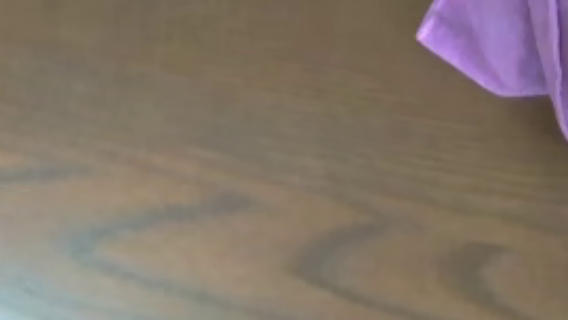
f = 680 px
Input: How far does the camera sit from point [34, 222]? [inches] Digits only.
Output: 16.3
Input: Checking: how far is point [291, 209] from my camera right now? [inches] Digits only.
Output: 16.4
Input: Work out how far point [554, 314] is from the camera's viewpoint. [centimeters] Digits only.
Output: 41.0
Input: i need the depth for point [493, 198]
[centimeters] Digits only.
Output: 42.0
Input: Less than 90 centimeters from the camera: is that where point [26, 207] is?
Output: yes
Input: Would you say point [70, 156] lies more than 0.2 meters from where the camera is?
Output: yes
